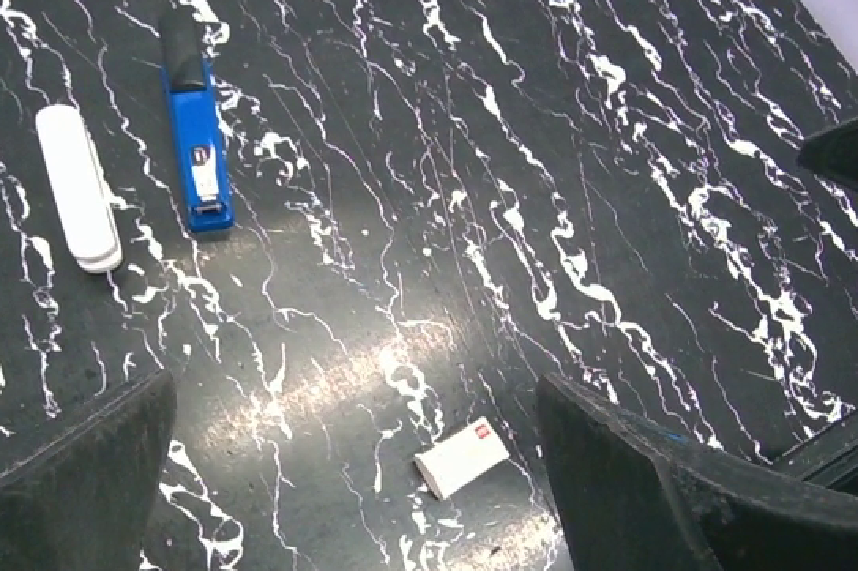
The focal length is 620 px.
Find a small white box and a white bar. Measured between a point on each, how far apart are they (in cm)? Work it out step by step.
Small white box: pixel (461, 459), depth: about 40.6 cm
White bar: pixel (79, 185), depth: about 39.6 cm
Difference in the image plane: about 30.5 cm
Depth difference = 40.6 - 39.6 = 1.0 cm
Total distance = sqrt(difference in the image plane^2 + depth difference^2) = sqrt(30.5^2 + 1.0^2) = 30.5 cm
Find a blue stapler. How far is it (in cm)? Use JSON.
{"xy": [197, 142], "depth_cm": 42.2}
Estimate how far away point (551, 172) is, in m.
0.512
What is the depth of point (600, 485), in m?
0.110
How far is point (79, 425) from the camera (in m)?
0.104
